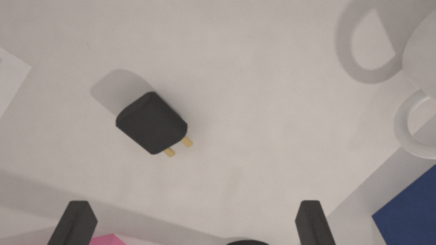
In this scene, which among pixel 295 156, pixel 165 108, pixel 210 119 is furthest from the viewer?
pixel 295 156

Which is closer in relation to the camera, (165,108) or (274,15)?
(274,15)

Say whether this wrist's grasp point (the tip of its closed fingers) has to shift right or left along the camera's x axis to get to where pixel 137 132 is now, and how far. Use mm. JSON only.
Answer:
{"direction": "left", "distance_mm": 56}

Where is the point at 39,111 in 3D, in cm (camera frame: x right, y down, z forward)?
(-16.1, -1.0, 23.3)

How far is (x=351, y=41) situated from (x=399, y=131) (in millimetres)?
79

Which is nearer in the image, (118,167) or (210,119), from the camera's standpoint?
(210,119)

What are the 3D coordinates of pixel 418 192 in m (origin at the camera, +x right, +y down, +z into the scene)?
(1.181, 0.411, 1.523)

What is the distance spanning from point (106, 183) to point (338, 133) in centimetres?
25.6

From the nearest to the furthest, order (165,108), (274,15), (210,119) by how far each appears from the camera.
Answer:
1. (274,15)
2. (165,108)
3. (210,119)

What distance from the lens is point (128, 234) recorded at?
36.6 centimetres

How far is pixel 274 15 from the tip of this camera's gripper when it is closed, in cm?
14.2

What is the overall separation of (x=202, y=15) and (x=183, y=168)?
16.4 centimetres

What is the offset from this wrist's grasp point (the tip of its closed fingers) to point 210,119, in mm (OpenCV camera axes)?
(5, -49, 106)

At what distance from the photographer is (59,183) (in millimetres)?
294

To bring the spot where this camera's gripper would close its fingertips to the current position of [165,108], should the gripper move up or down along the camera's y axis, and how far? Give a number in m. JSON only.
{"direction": "up", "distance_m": 0.058}

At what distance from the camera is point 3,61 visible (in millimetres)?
202

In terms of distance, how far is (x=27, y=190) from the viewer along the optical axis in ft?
0.993

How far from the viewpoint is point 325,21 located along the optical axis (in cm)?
18.7

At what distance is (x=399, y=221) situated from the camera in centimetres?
159.0

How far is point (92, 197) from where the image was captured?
0.312m

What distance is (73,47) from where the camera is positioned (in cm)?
19.7

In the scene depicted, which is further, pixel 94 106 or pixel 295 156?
pixel 295 156

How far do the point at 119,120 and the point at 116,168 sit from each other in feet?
0.296

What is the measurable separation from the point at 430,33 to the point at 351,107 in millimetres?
78

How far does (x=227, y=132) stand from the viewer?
25.2cm

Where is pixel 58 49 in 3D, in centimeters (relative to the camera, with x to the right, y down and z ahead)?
(-12.2, -5.5, 19.8)

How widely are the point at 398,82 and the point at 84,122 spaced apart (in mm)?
280
